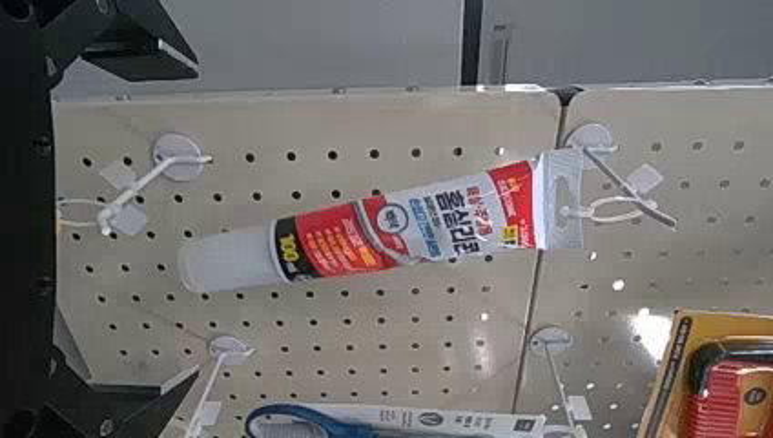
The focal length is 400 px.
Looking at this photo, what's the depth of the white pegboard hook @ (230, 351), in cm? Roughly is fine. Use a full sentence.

The estimated depth of the white pegboard hook @ (230, 351) from the camera is 35 cm.

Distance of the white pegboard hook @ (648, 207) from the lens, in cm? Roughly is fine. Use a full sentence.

The range from the camera to the white pegboard hook @ (648, 207) is 20 cm.

